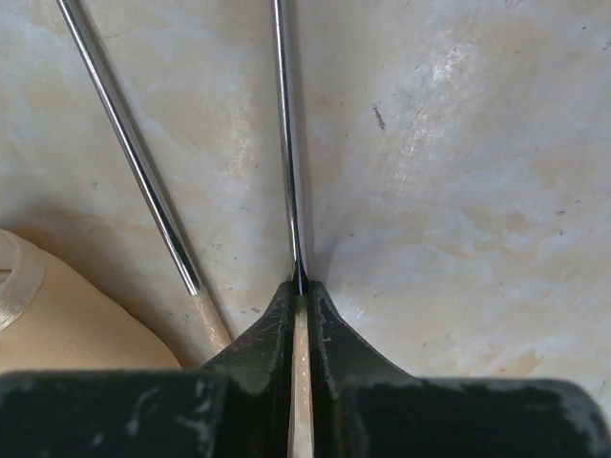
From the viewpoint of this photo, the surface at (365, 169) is 12.2 cm away.
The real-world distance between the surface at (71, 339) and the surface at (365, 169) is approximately 10.2 cm.
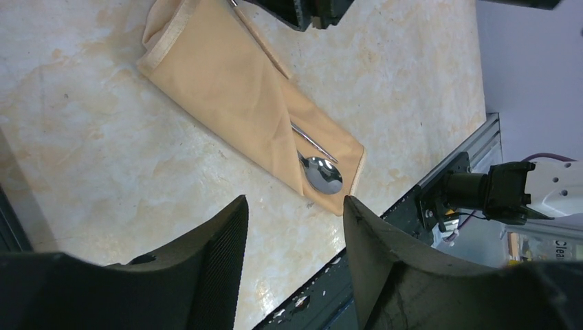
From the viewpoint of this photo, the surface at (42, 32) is 17.9 cm away.
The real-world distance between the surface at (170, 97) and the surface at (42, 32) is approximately 7.9 cm.
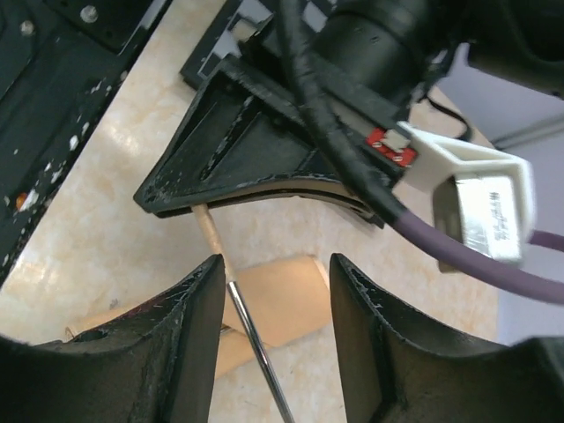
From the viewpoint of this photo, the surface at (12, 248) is 28.5 cm away.
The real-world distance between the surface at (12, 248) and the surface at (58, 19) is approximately 20.2 cm.
